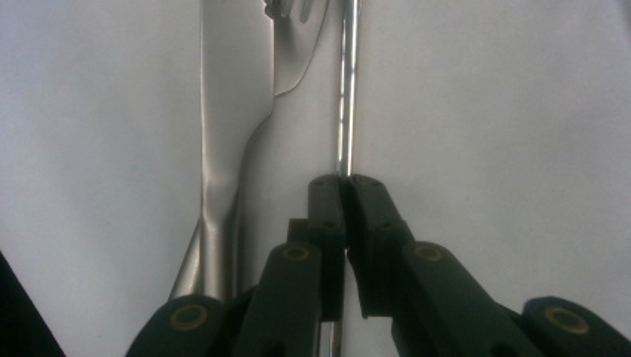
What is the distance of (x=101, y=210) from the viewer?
0.111 meters

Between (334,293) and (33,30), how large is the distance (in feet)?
0.410

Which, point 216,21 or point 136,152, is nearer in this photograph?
point 216,21

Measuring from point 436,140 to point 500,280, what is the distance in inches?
2.14

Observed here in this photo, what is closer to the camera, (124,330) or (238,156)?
(238,156)

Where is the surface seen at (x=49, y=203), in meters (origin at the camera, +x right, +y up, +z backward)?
(-0.092, -0.009, -0.111)

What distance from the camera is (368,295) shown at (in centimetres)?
6.8

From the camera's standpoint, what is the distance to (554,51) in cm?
10.3

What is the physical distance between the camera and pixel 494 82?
10.4 centimetres

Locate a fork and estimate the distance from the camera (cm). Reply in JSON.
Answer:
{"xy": [293, 45], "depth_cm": 10.2}

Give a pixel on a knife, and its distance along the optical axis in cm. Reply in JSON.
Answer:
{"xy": [223, 112], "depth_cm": 9.2}

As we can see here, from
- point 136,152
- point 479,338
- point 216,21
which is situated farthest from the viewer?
point 136,152

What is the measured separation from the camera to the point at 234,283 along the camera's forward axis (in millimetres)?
93

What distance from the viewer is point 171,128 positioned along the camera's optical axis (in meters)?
0.107

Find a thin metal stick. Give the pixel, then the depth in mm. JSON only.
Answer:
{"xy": [346, 89], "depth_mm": 105}

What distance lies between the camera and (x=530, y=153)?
107 mm

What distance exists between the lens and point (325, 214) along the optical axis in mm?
76

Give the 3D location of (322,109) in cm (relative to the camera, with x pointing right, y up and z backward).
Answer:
(0.2, 2.3, -10.6)

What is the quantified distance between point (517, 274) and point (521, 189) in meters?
0.030

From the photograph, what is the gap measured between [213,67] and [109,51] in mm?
43
